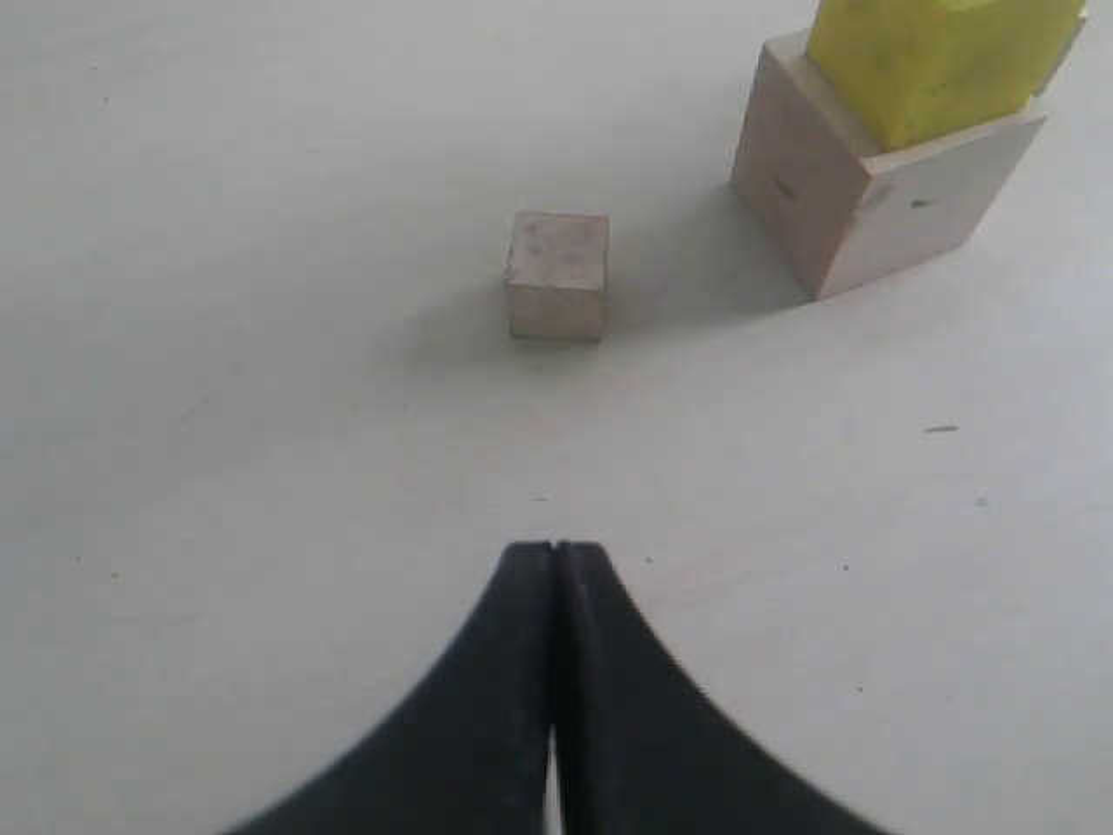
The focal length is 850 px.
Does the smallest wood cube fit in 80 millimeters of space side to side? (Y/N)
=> Y.
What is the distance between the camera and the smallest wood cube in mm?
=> Measured from the camera, the smallest wood cube is 343 millimeters away.
